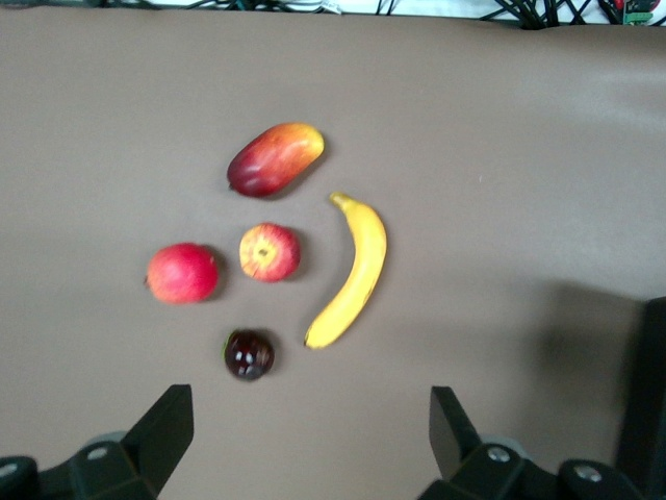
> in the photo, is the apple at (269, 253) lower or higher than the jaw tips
The apple at (269, 253) is higher in the photo.
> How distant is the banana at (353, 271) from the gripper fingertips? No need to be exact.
It's 32 cm.
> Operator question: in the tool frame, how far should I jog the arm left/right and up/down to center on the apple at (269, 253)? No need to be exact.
Go 6 cm left and 4 cm up.
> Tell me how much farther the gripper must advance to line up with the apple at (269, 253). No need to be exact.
29 cm ahead.
